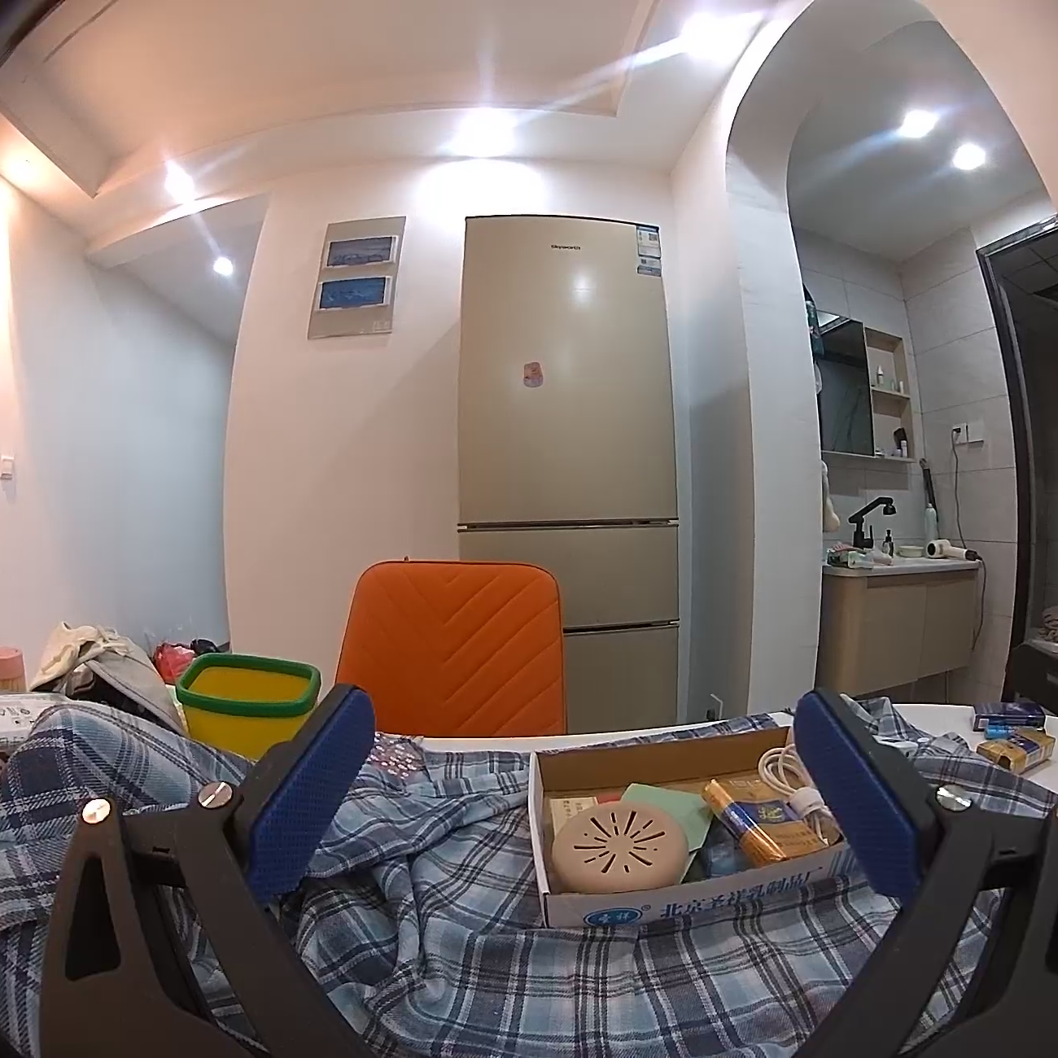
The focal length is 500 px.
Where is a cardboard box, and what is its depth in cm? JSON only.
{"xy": [684, 762], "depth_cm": 40.4}
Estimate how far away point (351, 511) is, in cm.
154.0
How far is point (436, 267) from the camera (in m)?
1.548
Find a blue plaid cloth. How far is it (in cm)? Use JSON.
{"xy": [413, 916], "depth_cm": 19.9}
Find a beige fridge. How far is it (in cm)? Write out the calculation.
Location: (566, 391)
Edges: (459, 475), (675, 472)
Apparent size = √((675 - 459)² + (475 - 472)²) = 216 px
True size ≈ 50.8 cm
Distance from the camera = focal length · true size / apparent size = 500 · 50.8 / 216 = 117.6 cm
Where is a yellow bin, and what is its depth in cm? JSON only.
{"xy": [246, 703], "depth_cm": 33.2}
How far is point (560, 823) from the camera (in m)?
0.307
